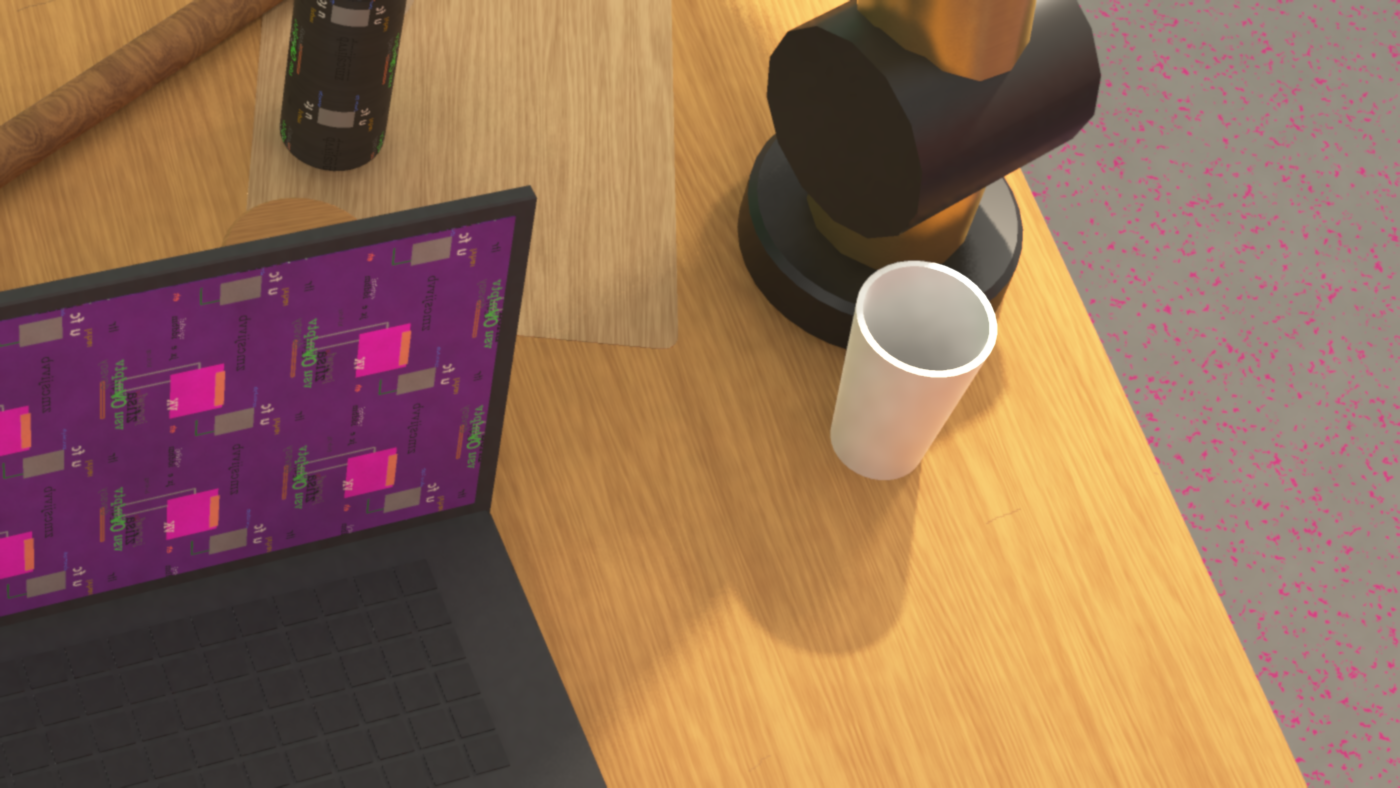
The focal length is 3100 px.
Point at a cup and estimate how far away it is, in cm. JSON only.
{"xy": [893, 393], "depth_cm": 143.5}
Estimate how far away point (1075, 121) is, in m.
1.49
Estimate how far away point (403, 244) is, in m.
1.27
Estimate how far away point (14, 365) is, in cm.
123.0
